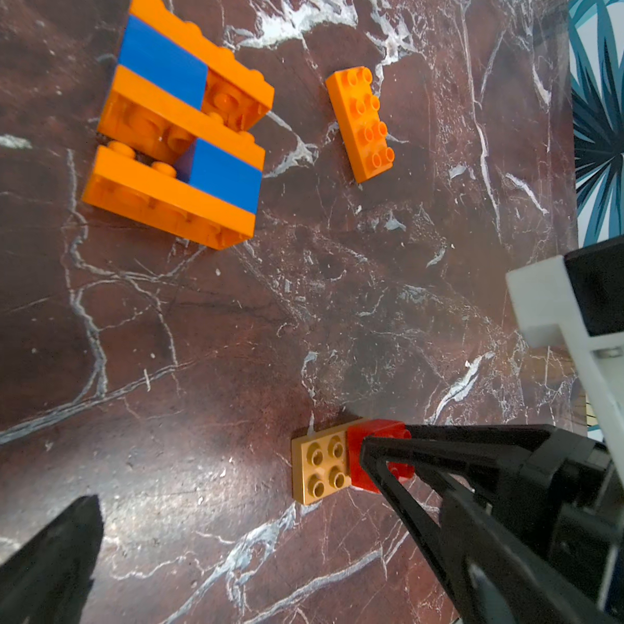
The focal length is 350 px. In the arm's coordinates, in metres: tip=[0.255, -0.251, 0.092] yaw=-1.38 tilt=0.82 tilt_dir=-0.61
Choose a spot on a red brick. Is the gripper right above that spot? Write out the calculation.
Red brick: pixel (361, 432)
Where the gripper would land: (163, 440)
Error right in the image ≈ 0.110 m
Error up in the image ≈ -0.009 m (measured parallel to the ground, though from here the point appears above the landing spot)
Image right, in the arm's axes = (cos(yaw), sin(yaw)) = (cos(-1.38), sin(-1.38)) = (0.190, -0.982)
Image up, in the arm's axes = (-sin(yaw), cos(yaw)) = (0.982, 0.190)
Move = error right × image right + error up × image up = 0.110 × (0.190, -0.982) + (-0.009) × (0.982, 0.190) = (0.012, -0.110) m
Target = tip + move = (0.255, -0.251) + (0.012, -0.110) = (0.267, -0.361) m
Length of the move = √(0.012² + (-0.110)²) = 0.111 m
Lined up (within 0.02 m)? 0.111 ≥ 0.02, so no
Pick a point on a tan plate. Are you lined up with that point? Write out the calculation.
Tan plate: pixel (321, 467)
Where the gripper would land: (163, 440)
Error right in the image ≈ 0.088 m
Error up in the image ≈ -0.026 m
Image right, in the arm's axes = (cos(yaw), sin(yaw)) = (cos(-1.38), sin(-1.38)) = (0.190, -0.982)
Image up, in the arm's axes = (-sin(yaw), cos(yaw)) = (0.982, 0.190)
Move = error right × image right + error up × image up = 0.088 × (0.190, -0.982) + (-0.026) × (0.982, 0.190) = (-0.009, -0.091) m
Target = tip + move = (0.255, -0.251) + (-0.009, -0.091) = (0.246, -0.342) m
Length of the move = √((-0.009)² + (-0.091)²) = 0.091 m
Lined up (within 0.02 m)? 0.091 ≥ 0.02, so no
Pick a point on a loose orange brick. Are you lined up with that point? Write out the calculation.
Loose orange brick: pixel (359, 124)
Where the gripper would land: (163, 440)
Error right in the image ≈ 0.122 m
Error up in the image ≈ 0.173 m
Image right, in the arm's axes = (cos(yaw), sin(yaw)) = (cos(-1.38), sin(-1.38)) = (0.190, -0.982)
Image up, in the arm's axes = (-sin(yaw), cos(yaw)) = (0.982, 0.190)
Move = error right × image right + error up × image up = 0.122 × (0.190, -0.982) + 0.173 × (0.982, 0.190) = (0.193, -0.087) m
Target = tip + move = (0.255, -0.251) + (0.193, -0.087) = (0.448, -0.338) m
Length of the move = √(0.193² + (-0.087)²) = 0.212 m
Lined up (within 0.02 m)? 0.212 ≥ 0.02, so no
